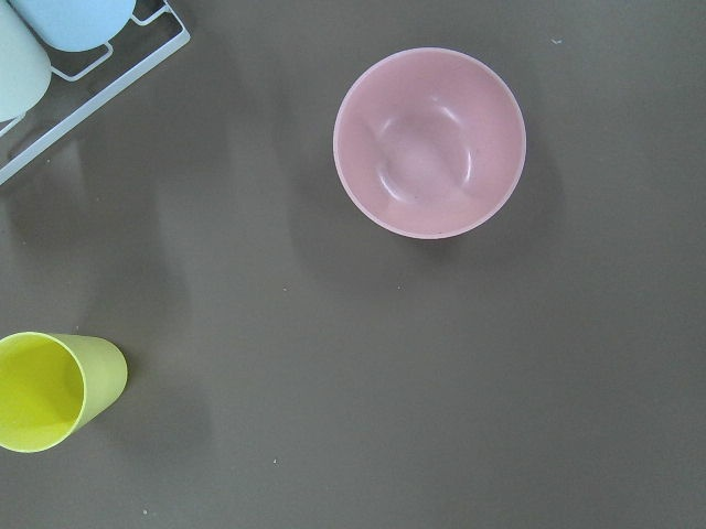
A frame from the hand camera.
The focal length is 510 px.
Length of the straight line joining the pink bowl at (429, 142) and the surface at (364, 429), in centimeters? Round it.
23
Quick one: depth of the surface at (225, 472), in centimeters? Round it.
40
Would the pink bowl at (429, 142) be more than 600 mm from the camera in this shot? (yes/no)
no
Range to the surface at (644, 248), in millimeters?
408
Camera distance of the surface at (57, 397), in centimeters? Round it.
39
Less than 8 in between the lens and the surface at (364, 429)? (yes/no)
no
